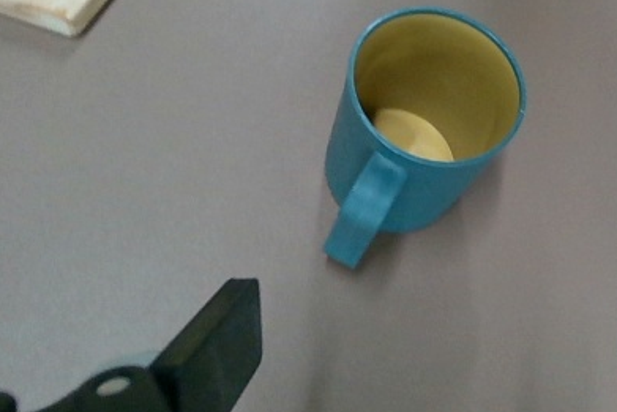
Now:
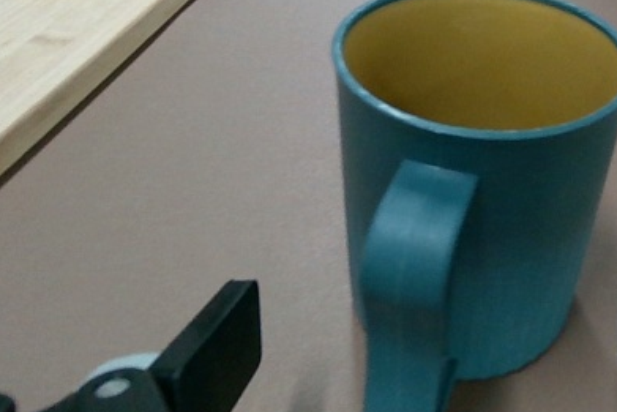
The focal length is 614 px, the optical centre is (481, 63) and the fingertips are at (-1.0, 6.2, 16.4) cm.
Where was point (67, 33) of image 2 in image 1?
out of view
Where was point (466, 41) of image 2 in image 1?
[435, 40]
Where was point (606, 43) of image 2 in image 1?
[513, 83]
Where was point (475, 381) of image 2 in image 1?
[388, 233]
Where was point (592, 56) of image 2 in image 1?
[500, 92]
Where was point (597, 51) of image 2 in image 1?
[504, 90]
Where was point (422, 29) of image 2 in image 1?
[410, 29]
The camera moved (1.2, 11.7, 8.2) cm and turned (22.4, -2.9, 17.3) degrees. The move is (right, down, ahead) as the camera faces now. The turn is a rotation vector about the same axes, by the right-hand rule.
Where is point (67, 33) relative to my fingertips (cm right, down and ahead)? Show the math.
Same point in image 1: out of view, so can't triangulate
Depth ~ 29.9 cm
Right of the camera ~ -20.4 cm
Down from the camera ~ -1.5 cm
From the fingertips = (right, down, depth) - fingertips = (-20.4, -1.5, 29.9) - (-1.0, 6.2, 16.4) = (-19.4, -7.7, 13.5) cm
Would the fingertips close on that exact spot? no
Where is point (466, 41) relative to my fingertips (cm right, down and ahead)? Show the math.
Same point in image 1: (435, 40)
Lens distortion: small
Corrected for the turn = (435, 40) rotated by (-22.4, 2.9, -17.3) degrees = (497, 297)
Parallax in y = 297 - 41 = 256 px
Pixels from centre = 297 - 63 = 234 px
Depth = (focal length * move down - pixels from centre * move ahead) / parallax = (614 * 11.7 - 234 * 8.2) / 256 = (7183.8 - 1918.8) / 256 = 5265 / 256 = 20.6 cm
Right of the camera = (x - centre x) * depth / focal length = (466 - 481) * 20.6 / 614 = -0.5 cm
Down from the camera = (y - centre y) * depth / focal length = (41 - 63) * 20.6 / 614 = -0.7 cm
From the fingertips = (right, down, depth) - fingertips = (-0.5, -0.7, 20.6) - (-1.0, 6.2, 16.4) = (0.5, -6.9, 4.2) cm
Would the fingertips close on that exact spot? no
